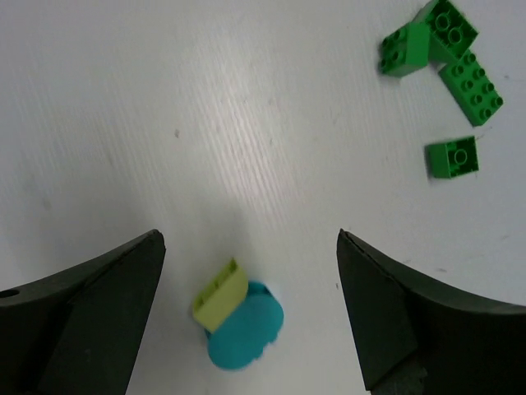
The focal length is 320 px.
depth to the dark green lego located at column 452, row 158 (inches): 10.9
the green brick located at column 466, row 80 depth (inches): 11.0
the green brick located at column 466, row 80 width estimate (inches): 1.3
